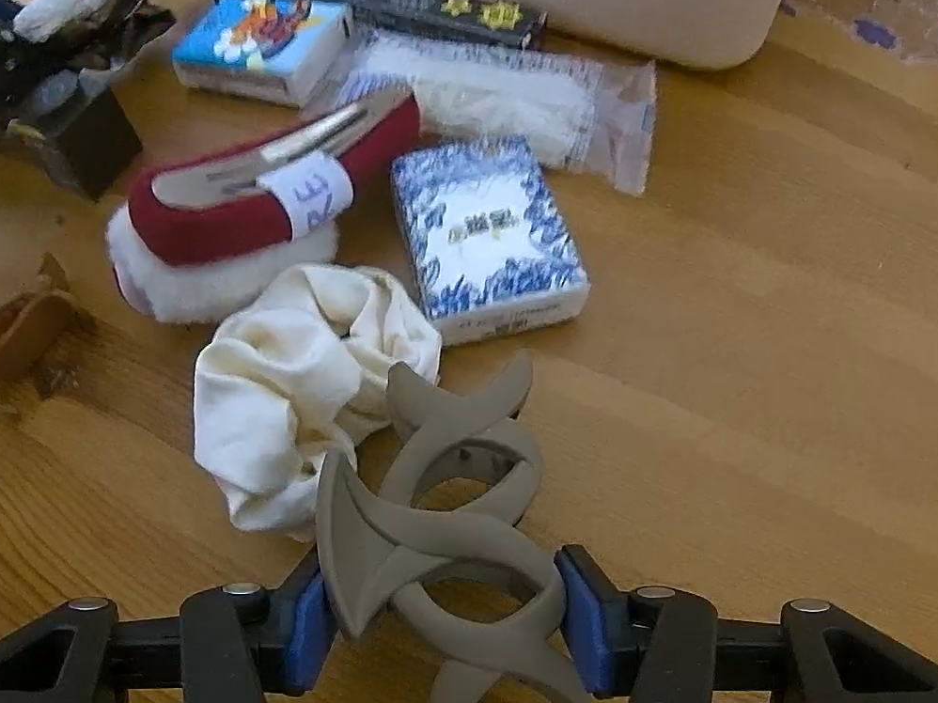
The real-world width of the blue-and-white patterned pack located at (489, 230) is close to 4.8cm.
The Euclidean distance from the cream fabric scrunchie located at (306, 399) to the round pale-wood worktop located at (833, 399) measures 16.1cm.
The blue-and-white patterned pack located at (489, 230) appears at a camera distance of 20.5cm.
